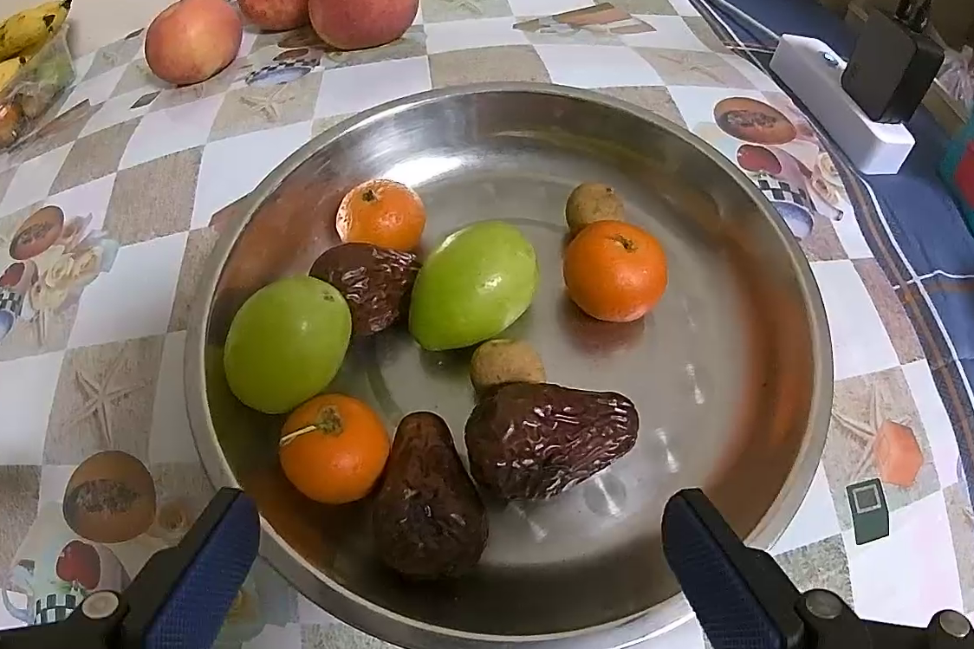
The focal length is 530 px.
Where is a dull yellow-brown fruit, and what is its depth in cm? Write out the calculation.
Pixel: (500, 360)
Edges: (471, 367), (539, 357)
Apparent span = sqrt((539 - 471)^2 + (367 - 357)^2) = 69 px
Physical span ≈ 2.3 cm
Depth = focal length * physical span / apparent span = 530 * 2.3 / 69 = 17.7 cm
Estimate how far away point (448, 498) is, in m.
0.143
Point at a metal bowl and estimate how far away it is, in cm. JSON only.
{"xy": [726, 372], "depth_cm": 18.2}
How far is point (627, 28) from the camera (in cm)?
30.9
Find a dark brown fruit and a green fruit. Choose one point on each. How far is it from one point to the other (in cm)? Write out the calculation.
Dark brown fruit: at (534, 438), depth ≈ 14.7 cm
Green fruit: at (476, 282), depth ≈ 17.3 cm
Gap across the image ≈ 4.9 cm
Depth gap = 17.3 - 14.7 = 2.6 cm
Distance = sqrt(gap across the image^2 + depth gap^2) = sqrt(4.9^2 + 2.6^2) = 5.5 cm
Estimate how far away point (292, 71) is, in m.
0.295
